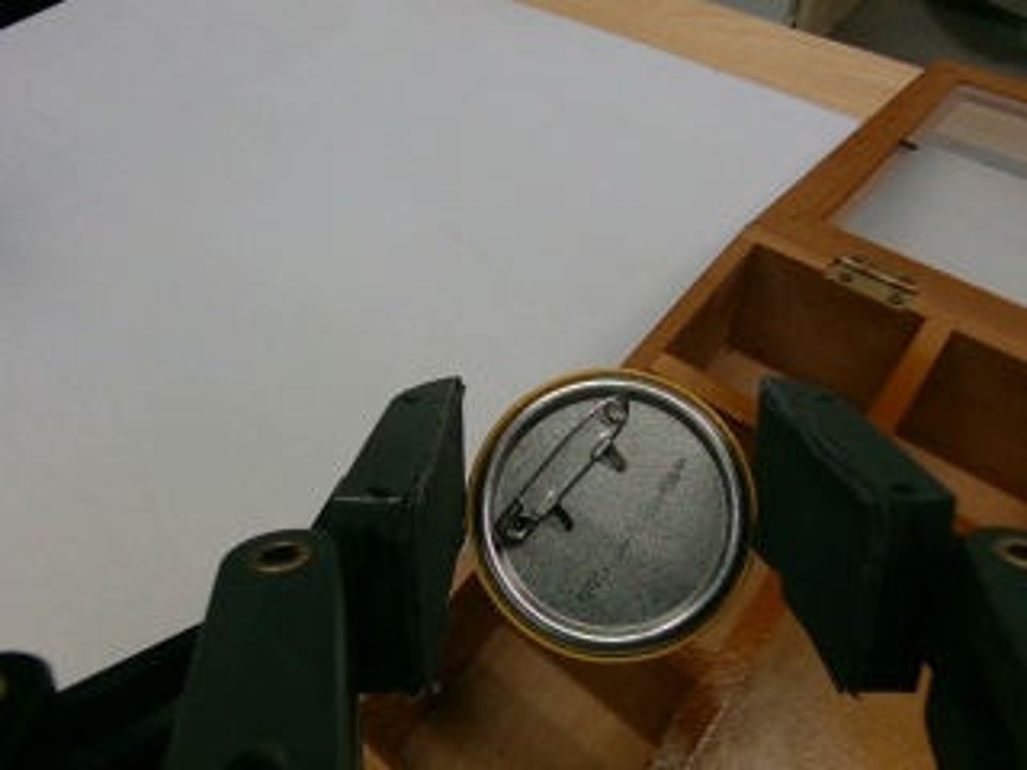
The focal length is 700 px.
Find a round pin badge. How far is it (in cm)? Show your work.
Location: (611, 505)
Endpoints: (611, 370), (611, 659)
Apparent size = 659 − 370 = 289 px
Real size ≈ 3.6 cm
Distance from the camera = focal length × real size ÷ apparent size = 700 × 3.6 ÷ 289 = 8.7 cm
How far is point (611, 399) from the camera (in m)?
0.09
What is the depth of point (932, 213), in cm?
29.3
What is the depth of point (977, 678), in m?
0.06
